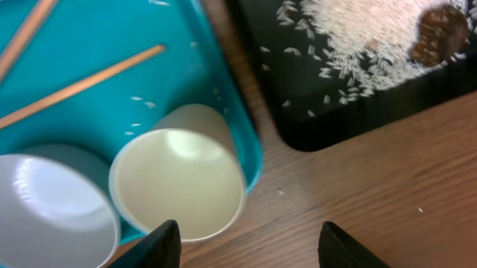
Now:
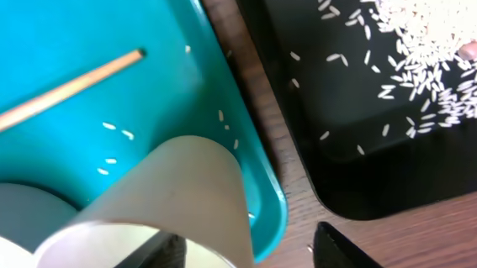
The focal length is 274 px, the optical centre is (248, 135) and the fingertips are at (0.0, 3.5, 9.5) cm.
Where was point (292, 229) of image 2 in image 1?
[267, 176]
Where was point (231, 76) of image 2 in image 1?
[223, 62]
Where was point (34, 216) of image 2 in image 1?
[82, 163]
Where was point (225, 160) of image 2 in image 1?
[219, 119]
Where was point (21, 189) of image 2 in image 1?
[68, 147]
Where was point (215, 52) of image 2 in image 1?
[213, 46]
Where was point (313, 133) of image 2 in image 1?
[279, 101]
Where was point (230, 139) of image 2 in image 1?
[221, 106]
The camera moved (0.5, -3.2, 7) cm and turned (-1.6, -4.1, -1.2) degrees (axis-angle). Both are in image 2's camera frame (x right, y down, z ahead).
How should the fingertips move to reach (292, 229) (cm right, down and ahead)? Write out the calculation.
Same point in image 1: (267, 176)
Lens distortion: small
Without the rotation = (267, 176) rotated by (1.6, 4.1, 1.2) degrees = (286, 169)
Parallax in y = 169 - 229 = -60 px
Pixels from centre = 169 - 135 = 34 px
Depth = (focal length · move down - pixels from centre · move ahead) / parallax = (274 · (-3.2) - 34 · 7) / (-60) = (-876.8 - 238) / (-60) = -1114.8 / (-60) = 18.6 cm
Right of the camera = (x - centre x) · depth / focal length = (292 - 248) · 18.6 / 274 = 3.0 cm
Down from the camera = (y - centre y) · depth / focal length = (229 - 135) · 18.6 / 274 = 6.4 cm
From the fingertips = (right, down, depth) - fingertips = (3.0, 6.4, 18.6) - (0.0, 3.5, 9.5) = (3.0, 2.9, 9.1) cm
Between the fingers? no
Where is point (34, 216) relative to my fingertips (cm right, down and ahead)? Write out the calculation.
Same point in image 1: (82, 163)
Lens distortion: small
Without the rotation = (82, 163) rotated by (1.6, 4.1, 1.2) degrees = (108, 151)
Parallax in x = 108 - 34 = 74 px
Pixels from centre = 108 - 248 = -140 px
Depth = (focal length · move right - pixels from centre · move ahead) / parallax = (274 · 0.5 - (-140) · 7) / 74 = (137 - (-980)) / 74 = 1117 / 74 = 15.1 cm
Right of the camera = (x - centre x) · depth / focal length = (34 - 248) · 15.1 / 274 = -11.8 cm
Down from the camera = (y - centre y) · depth / focal length = (216 - 135) · 15.1 / 274 = 4.5 cm
From the fingertips = (right, down, depth) - fingertips = (-11.8, 4.5, 15.1) - (0.0, 3.5, 9.5) = (-11.8, 1.0, 5.6) cm
Between the fingers? no
